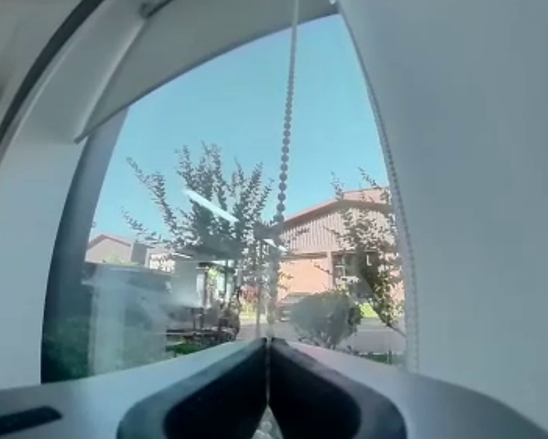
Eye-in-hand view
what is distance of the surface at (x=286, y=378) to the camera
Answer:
0.090 m
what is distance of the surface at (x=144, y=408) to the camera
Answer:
0.049 m
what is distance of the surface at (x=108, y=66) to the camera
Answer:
0.739 m
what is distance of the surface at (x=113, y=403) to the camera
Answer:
0.047 m
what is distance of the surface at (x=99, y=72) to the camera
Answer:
0.702 m
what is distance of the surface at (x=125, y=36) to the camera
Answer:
0.805 m
